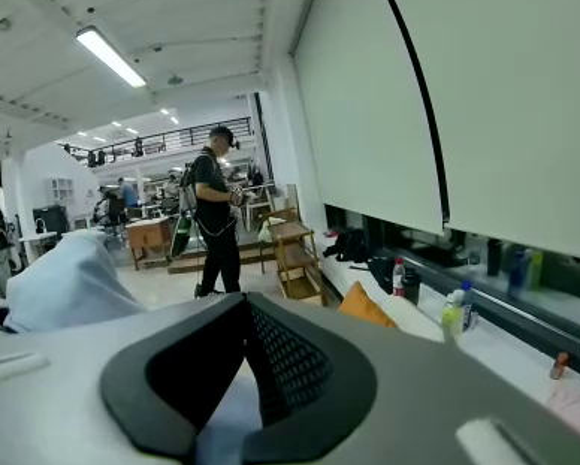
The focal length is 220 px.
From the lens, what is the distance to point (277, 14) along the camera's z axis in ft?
4.893

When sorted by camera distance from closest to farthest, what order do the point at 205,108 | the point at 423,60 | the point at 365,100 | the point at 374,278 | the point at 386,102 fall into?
1. the point at 423,60
2. the point at 386,102
3. the point at 365,100
4. the point at 374,278
5. the point at 205,108

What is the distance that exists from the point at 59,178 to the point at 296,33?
230.65 inches

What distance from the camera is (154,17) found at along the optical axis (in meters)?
1.315

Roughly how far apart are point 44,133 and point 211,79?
3616mm

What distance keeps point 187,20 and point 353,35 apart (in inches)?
69.94

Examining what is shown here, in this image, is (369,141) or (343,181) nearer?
(369,141)

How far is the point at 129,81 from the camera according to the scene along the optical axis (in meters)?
1.852

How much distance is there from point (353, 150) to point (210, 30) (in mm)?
2124

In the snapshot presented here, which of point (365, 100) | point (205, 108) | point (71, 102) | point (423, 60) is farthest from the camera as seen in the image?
point (205, 108)

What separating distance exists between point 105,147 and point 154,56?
3.154m

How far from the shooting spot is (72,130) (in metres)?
2.803

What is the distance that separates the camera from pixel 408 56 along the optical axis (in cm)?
78.4

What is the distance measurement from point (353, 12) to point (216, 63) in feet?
7.959

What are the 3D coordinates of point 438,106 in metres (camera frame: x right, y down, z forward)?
(0.623, -0.472, 0.768)

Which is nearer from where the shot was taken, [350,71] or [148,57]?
[350,71]

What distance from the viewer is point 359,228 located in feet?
8.508

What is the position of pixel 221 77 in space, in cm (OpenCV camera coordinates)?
(-104.6, -252.7, 301.4)

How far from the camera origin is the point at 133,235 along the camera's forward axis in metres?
3.218

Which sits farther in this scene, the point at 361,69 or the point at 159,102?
the point at 159,102

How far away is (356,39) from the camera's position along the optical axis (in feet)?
3.490

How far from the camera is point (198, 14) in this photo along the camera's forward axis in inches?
58.56

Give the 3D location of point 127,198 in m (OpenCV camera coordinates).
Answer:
(-3.444, -0.642, 4.017)
